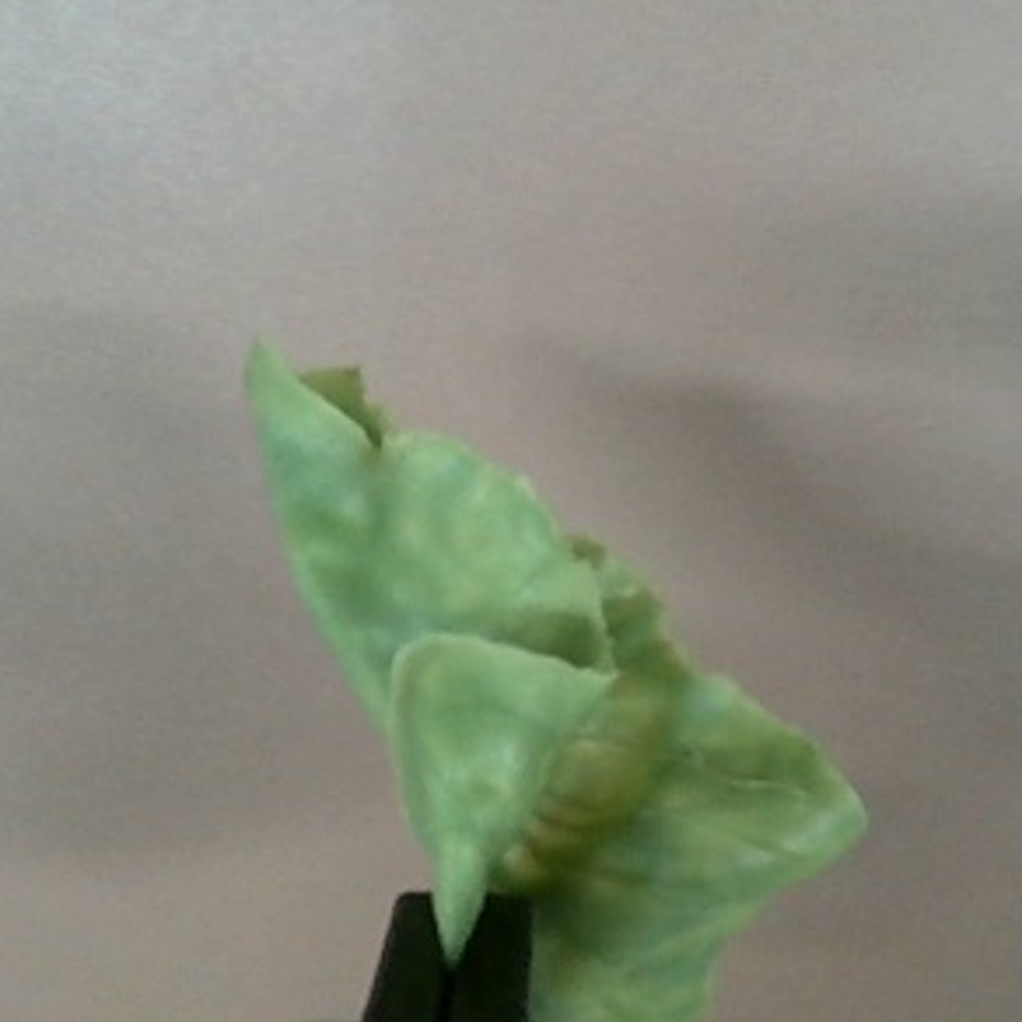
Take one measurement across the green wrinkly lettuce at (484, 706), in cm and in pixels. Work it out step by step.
Actual size ≈ 7.6 cm
Edge pixels: (269, 495), (724, 941)
Size in the image = √((724 - 269)² + (941 - 495)²) = 637 px
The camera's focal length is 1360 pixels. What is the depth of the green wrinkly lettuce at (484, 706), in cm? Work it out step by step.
Depth = focal length · actual size / size in the image = 1360 · 7.6 / 637 = 16.2 cm
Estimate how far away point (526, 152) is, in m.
0.284
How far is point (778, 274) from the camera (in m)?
0.289
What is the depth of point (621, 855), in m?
0.160
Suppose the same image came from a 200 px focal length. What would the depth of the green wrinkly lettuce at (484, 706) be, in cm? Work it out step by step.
Depth = focal length · actual size / size in the image = 200 · 7.6 / 637 = 2.4 cm
